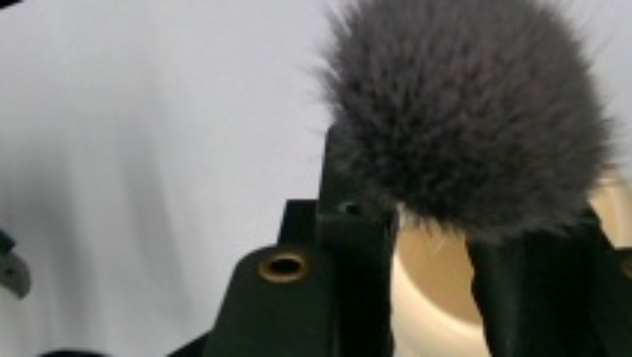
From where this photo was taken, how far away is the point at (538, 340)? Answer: 78 mm
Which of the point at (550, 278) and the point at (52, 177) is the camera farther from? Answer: the point at (52, 177)
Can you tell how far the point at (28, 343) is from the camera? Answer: 362 mm
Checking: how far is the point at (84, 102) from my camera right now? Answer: 436 mm
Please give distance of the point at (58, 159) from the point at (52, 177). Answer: 13 mm
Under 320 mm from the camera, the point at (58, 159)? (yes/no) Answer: no
